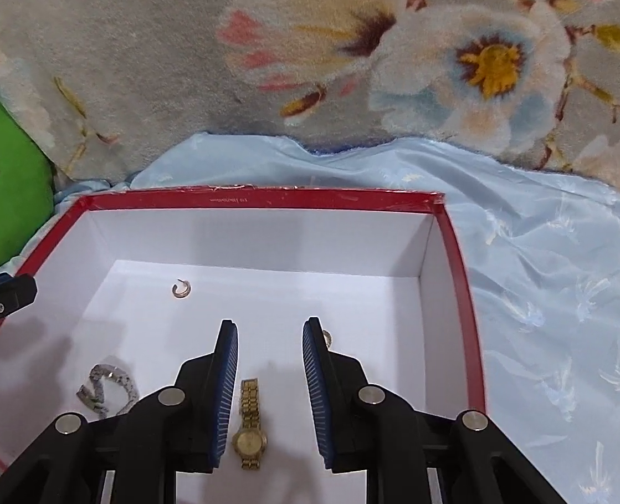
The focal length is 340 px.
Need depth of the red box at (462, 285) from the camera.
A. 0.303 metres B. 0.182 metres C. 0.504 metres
B
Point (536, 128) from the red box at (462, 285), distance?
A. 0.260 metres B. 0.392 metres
A
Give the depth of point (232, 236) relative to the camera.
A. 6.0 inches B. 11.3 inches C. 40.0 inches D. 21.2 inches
B
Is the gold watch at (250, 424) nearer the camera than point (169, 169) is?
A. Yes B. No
A
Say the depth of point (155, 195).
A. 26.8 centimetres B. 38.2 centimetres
A
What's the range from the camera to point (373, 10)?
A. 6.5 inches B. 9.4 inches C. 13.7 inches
B
